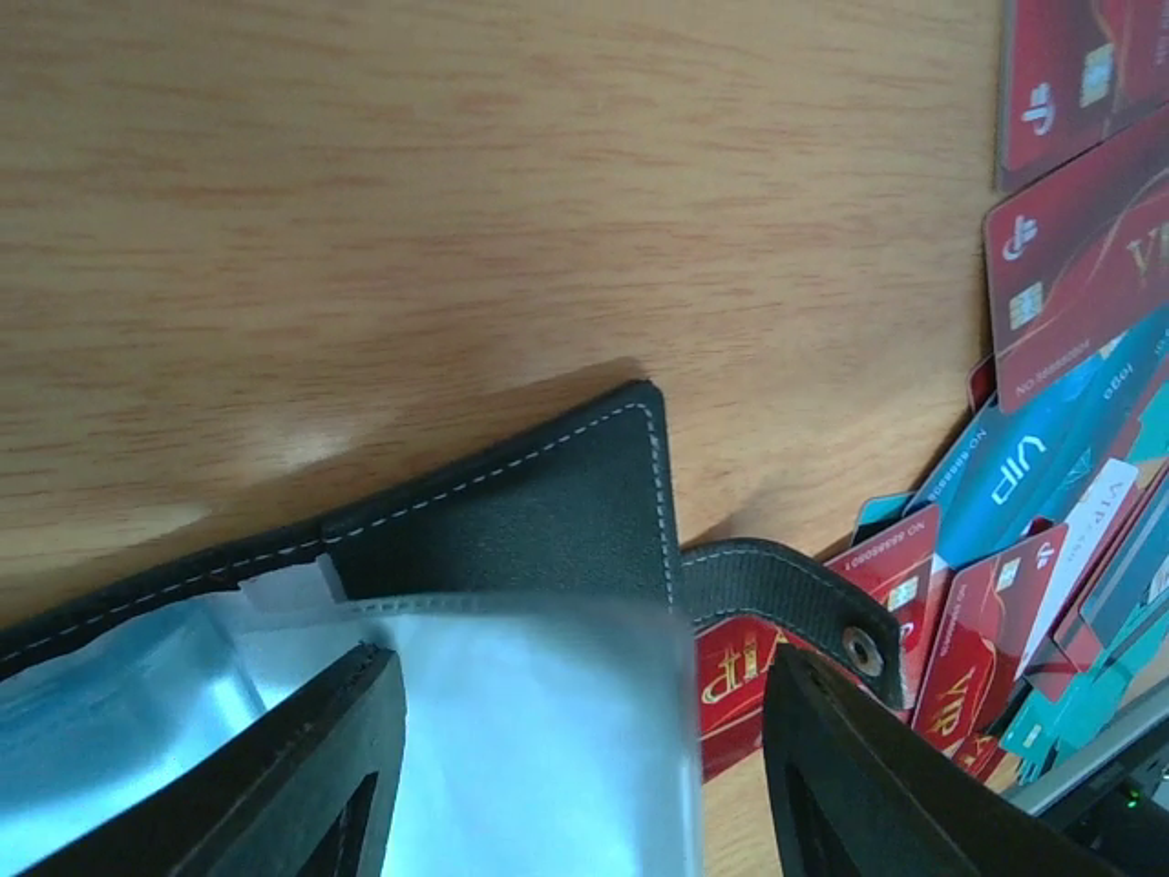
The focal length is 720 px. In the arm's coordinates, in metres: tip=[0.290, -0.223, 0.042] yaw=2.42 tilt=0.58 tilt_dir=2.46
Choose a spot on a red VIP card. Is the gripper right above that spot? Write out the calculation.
Red VIP card: at (1078, 247)
Going straight down, the gripper lands at: (501, 591)
Error right in the image ≈ 0.154 m
Error up in the image ≈ 0.041 m
Image right, in the arm's axes = (cos(yaw), sin(yaw)) = (cos(2.42), sin(2.42)) = (-0.751, 0.661)
Image up, in the arm's axes = (-sin(yaw), cos(yaw)) = (-0.661, -0.751)
Move = error right × image right + error up × image up = 0.154 × (-0.751, 0.661) + 0.041 × (-0.661, -0.751) = (-0.143, 0.071) m
Goal = tip + move = (0.290, -0.223) + (-0.143, 0.071) = (0.147, -0.152) m
Length of the move = √((-0.143)² + 0.071²) = 0.160 m
Lined up (within 0.02 m)? 0.160 ≥ 0.02, so no
